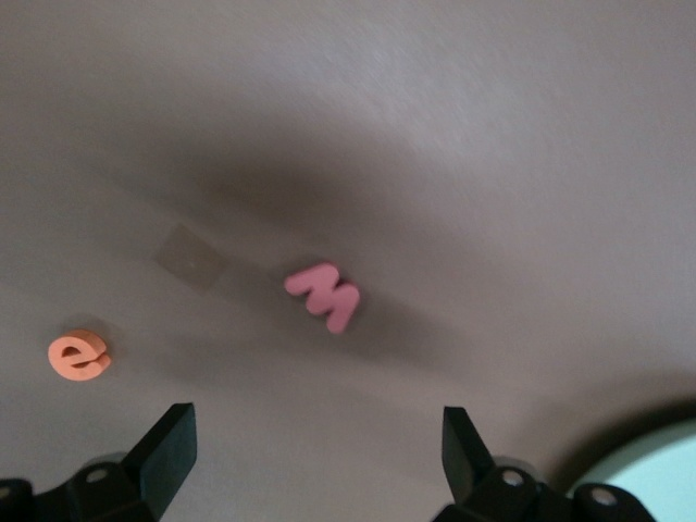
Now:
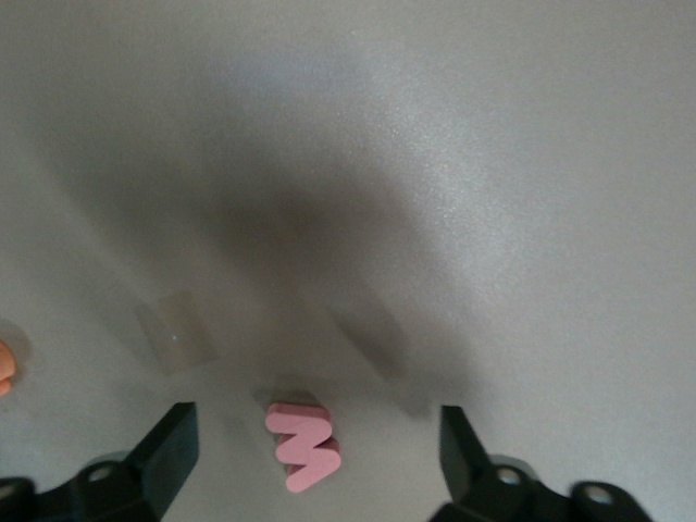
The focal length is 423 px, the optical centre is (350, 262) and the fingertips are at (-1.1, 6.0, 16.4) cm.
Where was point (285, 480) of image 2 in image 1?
[324, 325]
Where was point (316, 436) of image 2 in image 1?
[329, 281]
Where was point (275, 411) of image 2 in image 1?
[290, 278]
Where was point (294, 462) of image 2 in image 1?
[323, 310]
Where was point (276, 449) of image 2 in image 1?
[305, 306]
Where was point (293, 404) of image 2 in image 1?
[301, 268]
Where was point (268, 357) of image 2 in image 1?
[263, 242]
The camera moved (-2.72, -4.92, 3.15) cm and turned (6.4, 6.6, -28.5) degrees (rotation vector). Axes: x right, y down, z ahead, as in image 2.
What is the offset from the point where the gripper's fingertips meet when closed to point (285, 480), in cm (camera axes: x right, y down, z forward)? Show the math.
In image 1: (324, 325)
Lens distortion: small
Corrected for the turn = (324, 325) rotated by (-6.4, -6.6, 28.5) degrees = (235, 341)
Disparity in y = 341 - 480 = -139 px
Pixels from centre = 341 - 262 = 79 px
Depth = (focal length * move down - pixels from centre * move ahead) / disparity = (423 * (-4.92) - 79 * 3.15) / (-139) = (-2081.16 - 248.85) / (-139) = -2330.01 / (-139) = 16.8 cm
Right of the camera = (x - centre x) * depth / focal length = (285 - 350) * 16.8 / 423 = -2.6 cm
Down from the camera = (y - centre y) * depth / focal length = (480 - 262) * 16.8 / 423 = 8.7 cm
From the fingertips = (right, down, depth) - fingertips = (-2.6, 8.7, 16.8) - (-1.1, 6.0, 16.4) = (-1.5, 2.7, 0.4) cm
Between the fingers? no
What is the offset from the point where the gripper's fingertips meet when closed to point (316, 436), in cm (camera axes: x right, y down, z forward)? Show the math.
In image 1: (329, 281)
Lens distortion: small
Corrected for the turn = (329, 281) rotated by (-6.4, -6.6, 28.5) degrees = (263, 303)
Disparity in y = 303 - 436 = -133 px
Pixels from centre = 303 - 262 = 41 px
Depth = (focal length * move down - pixels from centre * move ahead) / disparity = (423 * (-4.92) - 41 * 3.15) / (-133) = (-2081.16 - 129.15) / (-133) = -2210.31 / (-133) = 16.6 cm
Right of the camera = (x - centre x) * depth / focal length = (316 - 350) * 16.6 / 423 = -1.3 cm
Down from the camera = (y - centre y) * depth / focal length = (436 - 262) * 16.6 / 423 = 6.8 cm
From the fingertips = (right, down, depth) - fingertips = (-1.3, 6.8, 16.6) - (-1.1, 6.0, 16.4) = (-0.2, 0.8, 0.2) cm
Between the fingers? yes
